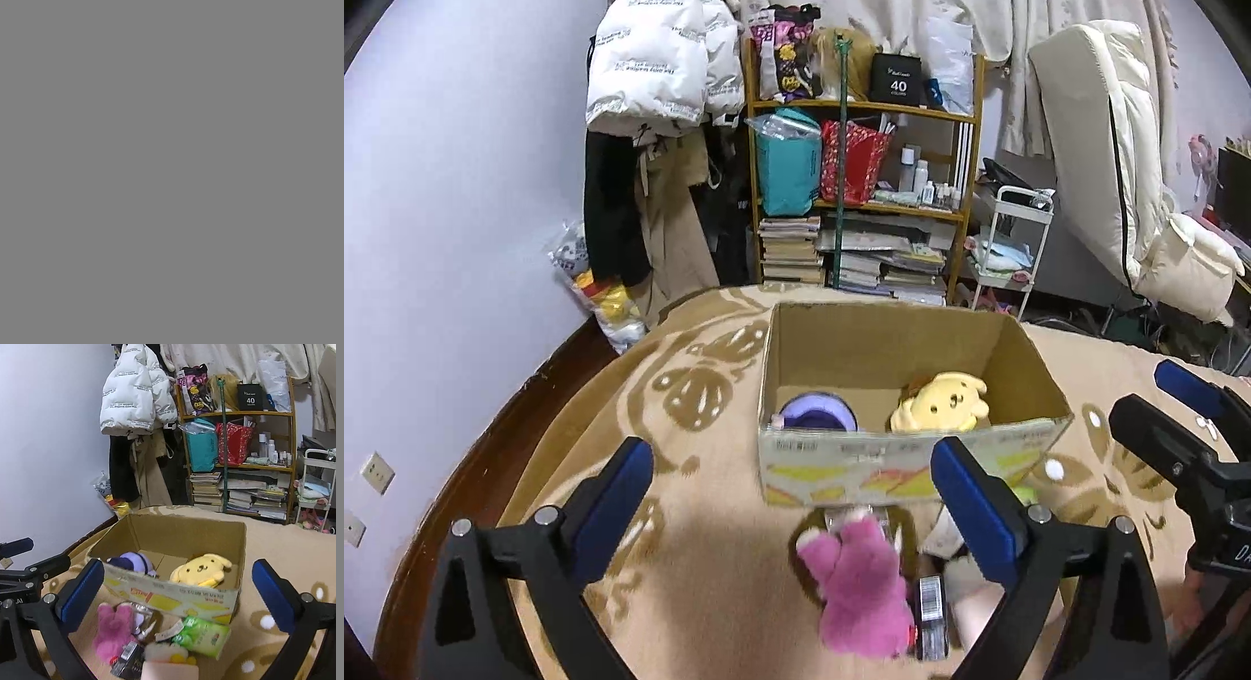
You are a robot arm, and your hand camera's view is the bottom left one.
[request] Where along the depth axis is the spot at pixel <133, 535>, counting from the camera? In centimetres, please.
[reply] 39.8 centimetres
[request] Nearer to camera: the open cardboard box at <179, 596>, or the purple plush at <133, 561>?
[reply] The open cardboard box
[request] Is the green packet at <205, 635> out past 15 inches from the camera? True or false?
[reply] False
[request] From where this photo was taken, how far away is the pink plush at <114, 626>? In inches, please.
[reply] 8.5 inches
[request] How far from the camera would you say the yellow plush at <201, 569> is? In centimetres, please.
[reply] 29.1 centimetres
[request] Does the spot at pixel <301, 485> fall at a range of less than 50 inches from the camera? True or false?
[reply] True
